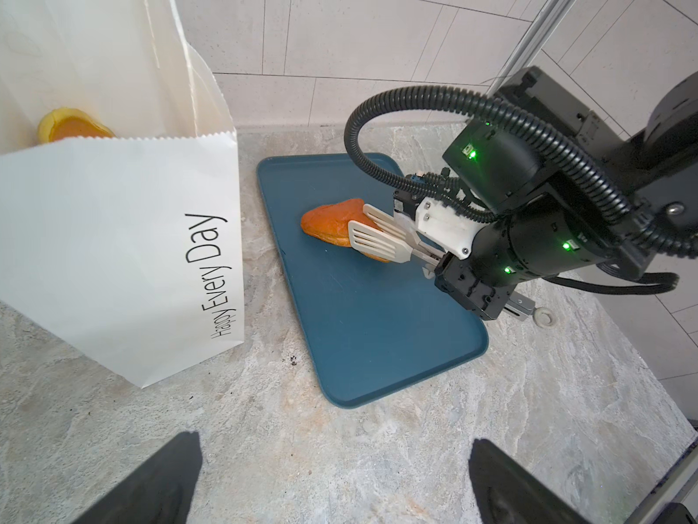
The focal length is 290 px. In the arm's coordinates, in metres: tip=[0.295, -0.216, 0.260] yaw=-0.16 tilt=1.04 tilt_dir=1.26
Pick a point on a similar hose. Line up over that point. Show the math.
Similar hose: pixel (566, 162)
Where the gripper would land: (268, 466)
Error right in the image ≈ 0.111 m
Error up in the image ≈ 0.117 m
Image right, in the arm's axes = (cos(yaw), sin(yaw)) = (cos(-0.16), sin(-0.16)) = (0.987, -0.159)
Image up, in the arm's axes = (-sin(yaw), cos(yaw)) = (0.159, 0.987)
Move = error right * image right + error up * image up = 0.111 * (0.987, -0.159) + 0.117 * (0.159, 0.987) = (0.128, 0.098) m
Goal = tip + move = (0.295, -0.216) + (0.128, 0.098) = (0.423, -0.118) m
Distance to move = sqrt(0.128^2 + 0.098^2) = 0.161 m
Lined up to begin with (within 0.02 m)? 0.161 >= 0.02, so no
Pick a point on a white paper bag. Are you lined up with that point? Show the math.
White paper bag: pixel (93, 230)
Where the gripper would land: (268, 466)
Error right in the image ≈ -0.104 m
Error up in the image ≈ 0.078 m
Image right, in the arm's axes = (cos(yaw), sin(yaw)) = (cos(-0.16), sin(-0.16)) = (0.987, -0.159)
Image up, in the arm's axes = (-sin(yaw), cos(yaw)) = (0.159, 0.987)
Move = error right * image right + error up * image up = -0.104 * (0.987, -0.159) + 0.078 * (0.159, 0.987) = (-0.090, 0.094) m
Goal = tip + move = (0.295, -0.216) + (-0.090, 0.094) = (0.205, -0.122) m
Distance to move = sqrt((-0.090)^2 + 0.094^2) = 0.130 m
Lined up (within 0.02 m)? 0.130 >= 0.02, so no
